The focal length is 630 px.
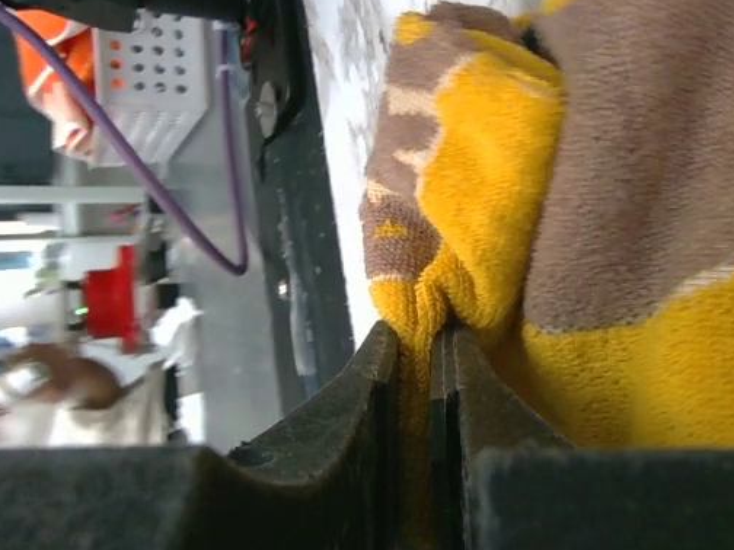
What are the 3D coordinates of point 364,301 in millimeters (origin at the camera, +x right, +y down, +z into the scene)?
(0, 11, 272)

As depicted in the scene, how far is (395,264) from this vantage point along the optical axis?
0.133 metres

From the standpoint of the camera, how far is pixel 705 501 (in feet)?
0.100

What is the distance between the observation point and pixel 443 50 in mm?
126

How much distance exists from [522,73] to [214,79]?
46.3cm

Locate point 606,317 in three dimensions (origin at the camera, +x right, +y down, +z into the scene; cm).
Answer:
(4.2, 0.8, 10.8)

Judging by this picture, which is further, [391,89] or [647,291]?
[391,89]

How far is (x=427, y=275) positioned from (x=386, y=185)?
0.024 m

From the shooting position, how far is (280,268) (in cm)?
37.6

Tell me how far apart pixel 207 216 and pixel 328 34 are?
0.318m

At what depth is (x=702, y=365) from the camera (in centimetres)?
9.5

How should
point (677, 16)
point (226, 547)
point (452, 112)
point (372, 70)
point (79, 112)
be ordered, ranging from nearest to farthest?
1. point (226, 547)
2. point (677, 16)
3. point (452, 112)
4. point (372, 70)
5. point (79, 112)

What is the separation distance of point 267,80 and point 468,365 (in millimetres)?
292

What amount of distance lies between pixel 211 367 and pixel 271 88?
0.334 m

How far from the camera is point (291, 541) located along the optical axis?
1.79 inches

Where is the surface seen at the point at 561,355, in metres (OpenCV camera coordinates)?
(0.036, 0.015, 0.113)

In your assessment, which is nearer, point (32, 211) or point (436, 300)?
point (436, 300)

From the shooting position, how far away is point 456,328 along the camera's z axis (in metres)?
0.132

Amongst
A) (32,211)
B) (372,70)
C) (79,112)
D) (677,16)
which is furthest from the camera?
(32,211)

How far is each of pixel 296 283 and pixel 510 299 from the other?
23.7cm

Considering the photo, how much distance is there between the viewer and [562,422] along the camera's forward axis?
0.114m

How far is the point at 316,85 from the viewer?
30.8 cm

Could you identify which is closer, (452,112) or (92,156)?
(452,112)
